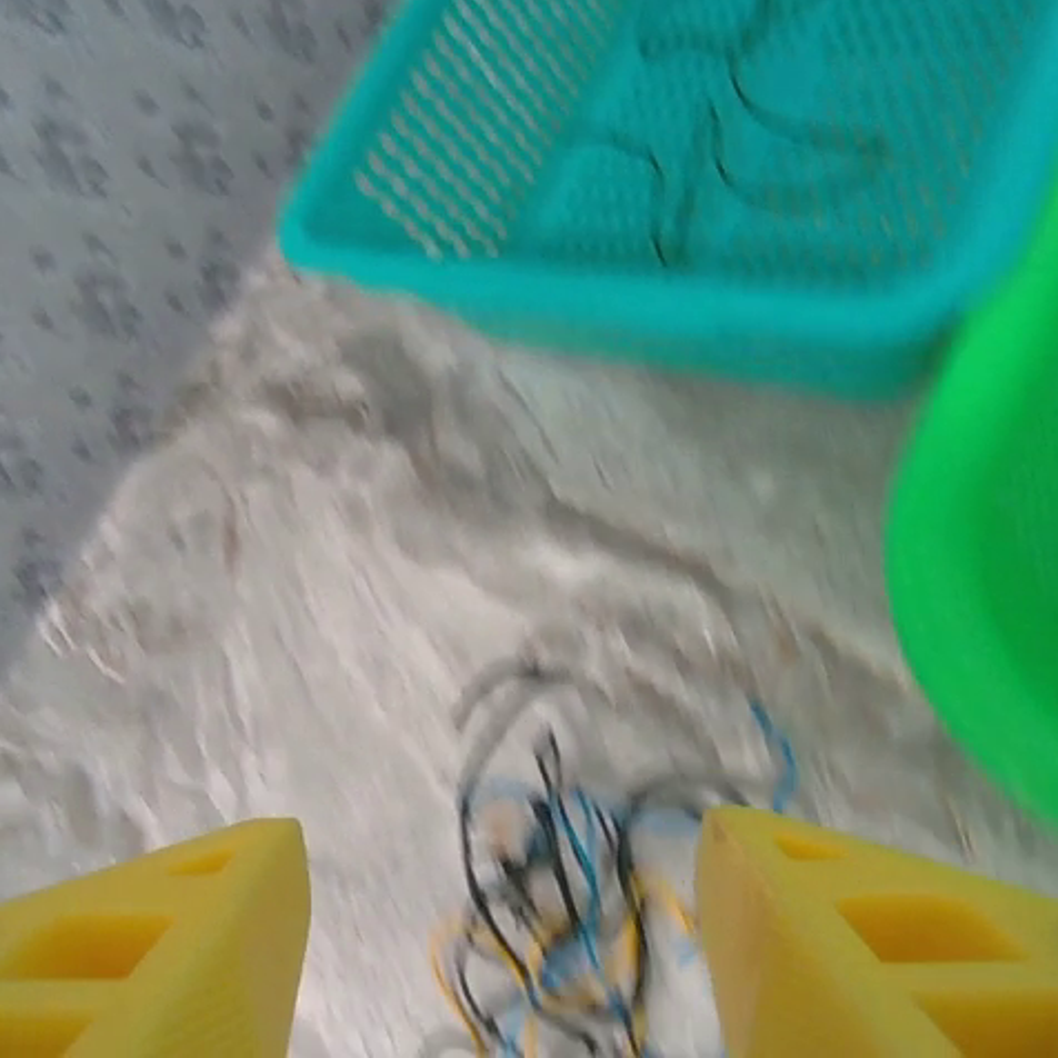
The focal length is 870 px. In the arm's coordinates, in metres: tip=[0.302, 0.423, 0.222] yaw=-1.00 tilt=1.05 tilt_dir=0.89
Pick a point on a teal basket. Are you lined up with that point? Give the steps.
Teal basket: at (759, 185)
Spot straight below the gripper: (840, 951)
Offset right in the image ≈ 0.030 m (measured parallel to the ground, though from here the point appears left of the landing spot)
Offset up in the image ≈ 0.292 m
Image right, in the arm's axes = (cos(yaw), sin(yaw)) = (cos(-1.00), sin(-1.00)) = (0.540, -0.841)
Image up, in the arm's axes = (-sin(yaw), cos(yaw)) = (0.841, 0.540)
Move = offset right * image right + offset up * image up = 0.030 * (0.540, -0.841) + 0.292 * (0.841, 0.540) = (0.262, 0.132) m
Target = tip + move = (0.302, 0.423) + (0.262, 0.132) = (0.564, 0.555) m
Length of the move = sqrt(0.262^2 + 0.132^2) = 0.293 m
Lined up (within 0.02 m)? 0.293 >= 0.02, so no
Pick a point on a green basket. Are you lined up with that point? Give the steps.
Green basket: at (1045, 530)
Spot straight below the gripper: (840, 951)
Offset right in the image ≈ 0.078 m
Offset up in the image ≈ 0.090 m
Image right, in the arm's axes = (cos(yaw), sin(yaw)) = (cos(-1.00), sin(-1.00)) = (0.540, -0.841)
Image up, in the arm's axes = (-sin(yaw), cos(yaw)) = (0.841, 0.540)
Move = offset right * image right + offset up * image up = 0.078 * (0.540, -0.841) + 0.090 * (0.841, 0.540) = (0.118, -0.017) m
Target = tip + move = (0.302, 0.423) + (0.118, -0.017) = (0.420, 0.406) m
Length of the move = sqrt(0.118^2 + (-0.017)^2) = 0.119 m
Lined up (within 0.02 m)? 0.119 >= 0.02, so no
